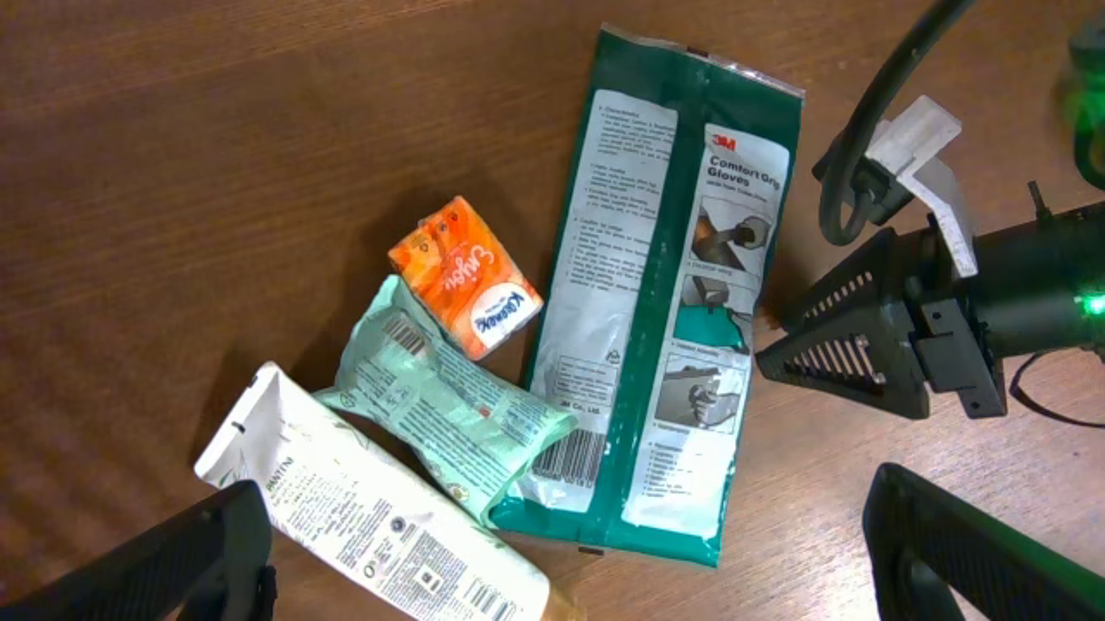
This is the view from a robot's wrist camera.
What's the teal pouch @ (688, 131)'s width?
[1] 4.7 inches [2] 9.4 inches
[1] 4.7 inches
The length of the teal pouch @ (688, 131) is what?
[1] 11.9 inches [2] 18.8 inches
[1] 11.9 inches
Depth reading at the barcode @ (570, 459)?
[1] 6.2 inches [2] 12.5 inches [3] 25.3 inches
[2] 12.5 inches
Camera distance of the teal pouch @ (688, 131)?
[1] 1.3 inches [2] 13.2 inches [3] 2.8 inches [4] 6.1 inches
[2] 13.2 inches
